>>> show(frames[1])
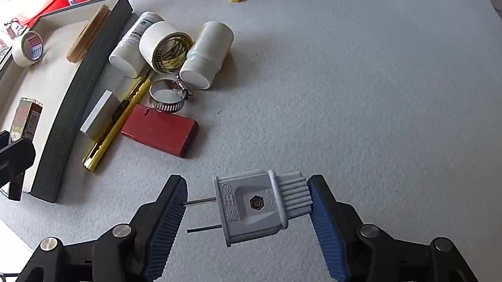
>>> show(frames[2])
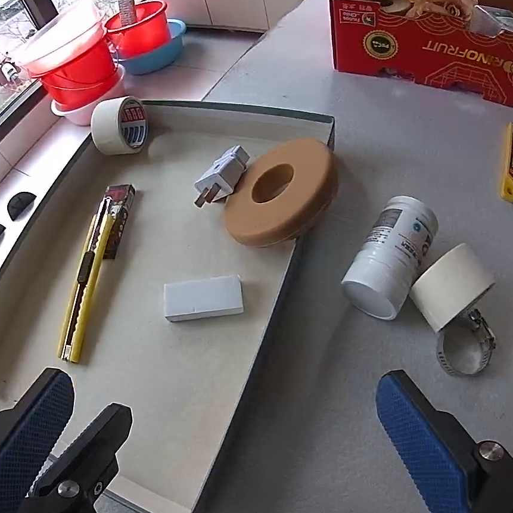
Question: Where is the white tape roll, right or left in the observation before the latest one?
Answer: left

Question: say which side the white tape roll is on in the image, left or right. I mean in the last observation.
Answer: right

